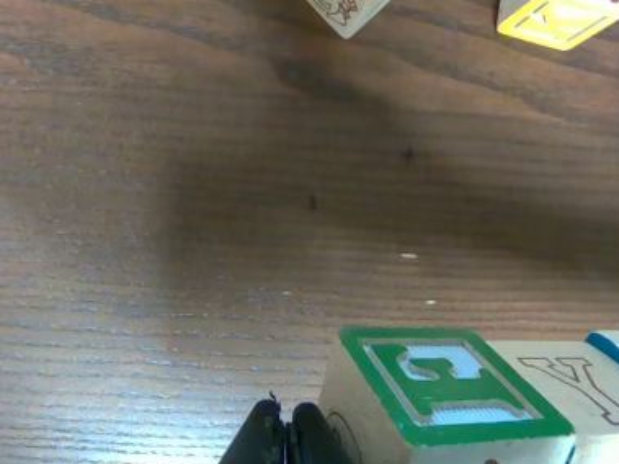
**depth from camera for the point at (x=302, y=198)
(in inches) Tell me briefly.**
7.0 in from the camera.

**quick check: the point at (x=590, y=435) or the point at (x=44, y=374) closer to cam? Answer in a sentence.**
The point at (x=590, y=435) sits closer.

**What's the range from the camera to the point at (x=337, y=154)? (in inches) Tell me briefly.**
Around 7.1 in.

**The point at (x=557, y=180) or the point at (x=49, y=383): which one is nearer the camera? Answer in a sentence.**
The point at (x=49, y=383) is closer to the camera.

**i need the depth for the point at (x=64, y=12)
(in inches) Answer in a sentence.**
It's 6.5 in away.

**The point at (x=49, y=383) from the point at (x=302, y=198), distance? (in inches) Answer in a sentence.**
That's roughly 3.8 in.

